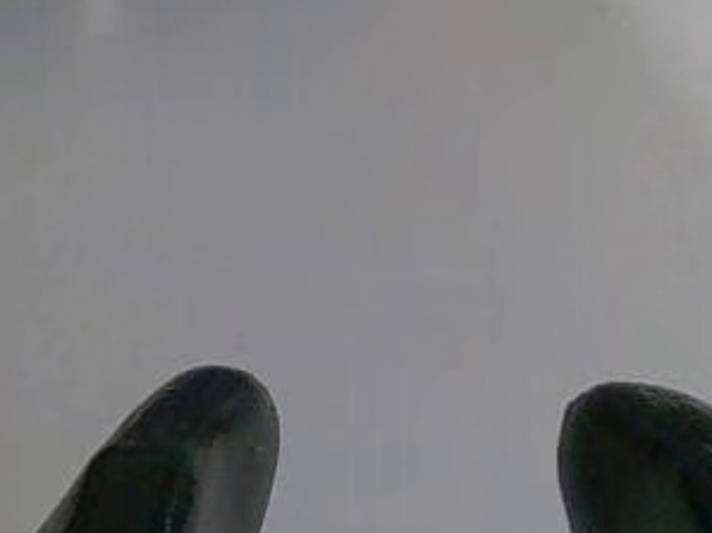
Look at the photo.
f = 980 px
How much distance separates the camera from the spot at pixel [359, 201]?
(A) 0.23 meters
(B) 0.44 meters
Answer: (B)
Where along the depth axis is the spot at pixel [314, 201], counting from the camera?
(A) 0.43 meters
(B) 0.15 meters
(C) 0.25 meters
(D) 0.09 meters
Answer: (A)
The spot at pixel [459, 173]: more than 0.78 meters from the lens or not?
(A) Yes
(B) No
Answer: (B)
Who's farther from the camera here, the spot at pixel [225, 261] or the spot at pixel [457, 178]?
(A) the spot at pixel [457, 178]
(B) the spot at pixel [225, 261]
Answer: (A)
